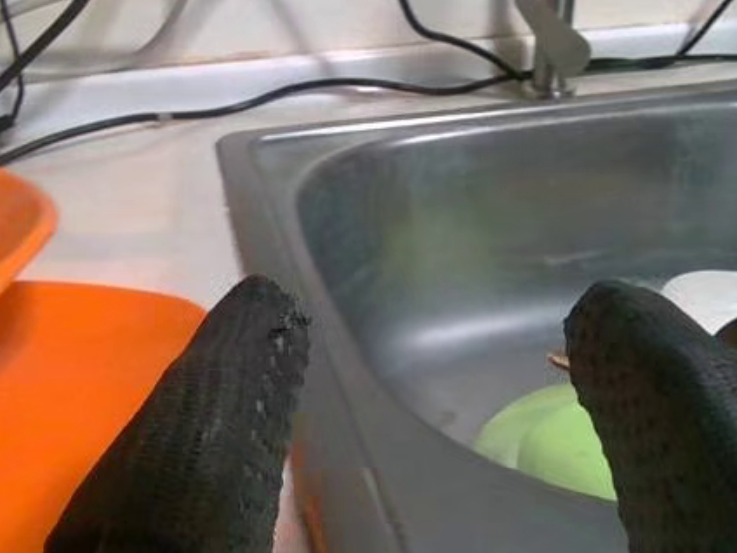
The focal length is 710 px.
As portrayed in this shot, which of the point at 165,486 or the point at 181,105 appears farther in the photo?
the point at 181,105

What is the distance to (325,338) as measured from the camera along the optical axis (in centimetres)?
27.1

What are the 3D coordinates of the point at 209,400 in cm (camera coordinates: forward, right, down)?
(7.3, -1.6, 1.3)

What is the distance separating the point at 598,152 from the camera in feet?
1.77

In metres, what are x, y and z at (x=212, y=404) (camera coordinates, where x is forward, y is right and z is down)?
(0.072, -0.016, 0.013)

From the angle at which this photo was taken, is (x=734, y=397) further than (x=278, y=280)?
No

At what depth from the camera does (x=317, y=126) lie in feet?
1.64

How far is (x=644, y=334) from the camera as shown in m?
0.08

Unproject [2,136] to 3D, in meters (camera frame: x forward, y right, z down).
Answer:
(0.486, -0.253, -0.096)

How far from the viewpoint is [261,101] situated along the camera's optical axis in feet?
1.81

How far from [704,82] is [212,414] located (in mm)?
612

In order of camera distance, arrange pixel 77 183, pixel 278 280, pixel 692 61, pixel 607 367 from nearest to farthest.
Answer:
pixel 607 367, pixel 278 280, pixel 77 183, pixel 692 61

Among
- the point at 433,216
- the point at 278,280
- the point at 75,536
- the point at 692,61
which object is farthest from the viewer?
the point at 692,61

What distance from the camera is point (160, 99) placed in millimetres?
534

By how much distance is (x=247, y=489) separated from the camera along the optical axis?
0.233 feet

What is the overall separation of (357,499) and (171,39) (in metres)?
0.44

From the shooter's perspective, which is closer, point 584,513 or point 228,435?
point 228,435

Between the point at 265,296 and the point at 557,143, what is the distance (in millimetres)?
468

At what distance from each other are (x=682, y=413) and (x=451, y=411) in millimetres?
441

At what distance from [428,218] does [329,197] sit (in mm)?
93

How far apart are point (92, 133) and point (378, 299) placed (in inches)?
9.49

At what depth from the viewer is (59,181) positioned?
43.8 cm

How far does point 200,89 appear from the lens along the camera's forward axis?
1.775 feet
